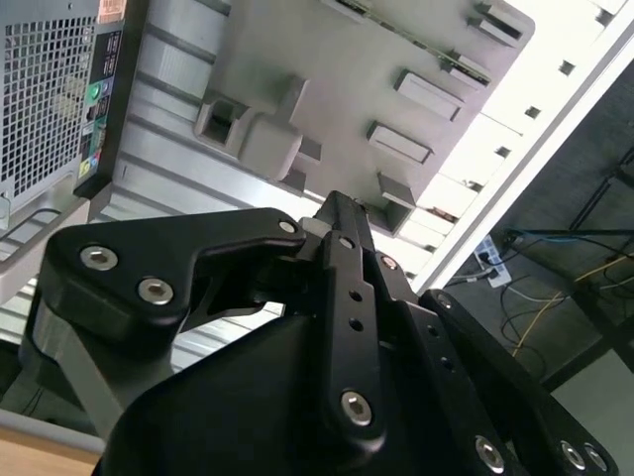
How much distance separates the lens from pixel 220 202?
398mm

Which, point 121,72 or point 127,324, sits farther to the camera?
point 121,72

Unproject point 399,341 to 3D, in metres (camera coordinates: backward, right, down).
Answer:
(-0.096, 0.021, 0.026)

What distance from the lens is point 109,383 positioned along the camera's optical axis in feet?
0.212

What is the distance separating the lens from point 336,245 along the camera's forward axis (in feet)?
0.382

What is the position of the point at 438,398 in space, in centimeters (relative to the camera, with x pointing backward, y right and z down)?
(-7.3, 2.3, 3.1)

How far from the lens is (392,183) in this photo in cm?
35.9

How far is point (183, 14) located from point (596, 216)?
1.404 m

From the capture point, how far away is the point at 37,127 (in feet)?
0.817

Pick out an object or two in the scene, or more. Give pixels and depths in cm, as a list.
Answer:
- plate (328, 59): 31.6 cm

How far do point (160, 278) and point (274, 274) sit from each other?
0.039 metres

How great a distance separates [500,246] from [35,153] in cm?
138.1

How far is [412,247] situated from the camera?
0.417 m

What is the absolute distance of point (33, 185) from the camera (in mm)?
268

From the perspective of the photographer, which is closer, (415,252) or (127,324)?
(127,324)

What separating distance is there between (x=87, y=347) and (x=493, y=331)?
172.5 centimetres

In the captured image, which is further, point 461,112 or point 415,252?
point 415,252

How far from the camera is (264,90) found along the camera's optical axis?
0.331m
